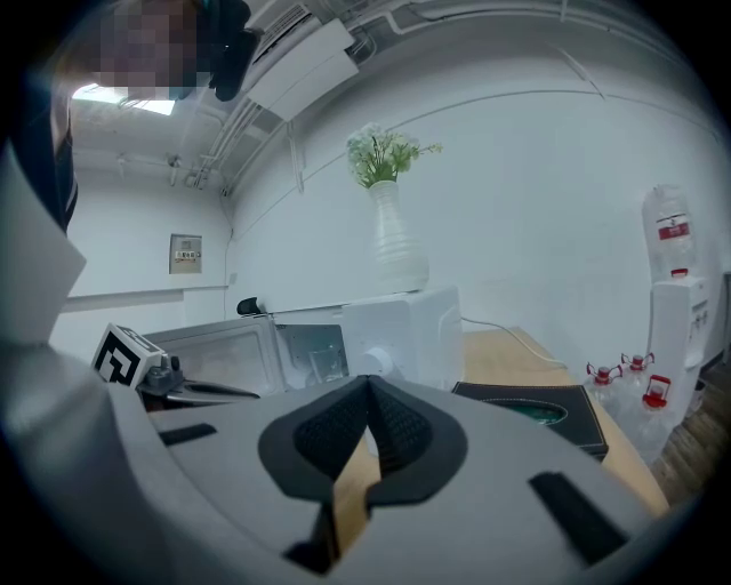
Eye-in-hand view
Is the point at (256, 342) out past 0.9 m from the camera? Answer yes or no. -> No.
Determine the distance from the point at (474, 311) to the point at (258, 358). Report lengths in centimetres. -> Best guess: 93.7 cm.
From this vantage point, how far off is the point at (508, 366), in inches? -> Depth: 15.2 in.
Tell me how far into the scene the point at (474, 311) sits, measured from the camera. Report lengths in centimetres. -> About 80.7 cm from the camera.
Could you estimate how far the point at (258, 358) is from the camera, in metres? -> 0.406 m, roughly.
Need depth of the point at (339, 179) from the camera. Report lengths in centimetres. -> Its depth is about 120.7 cm.
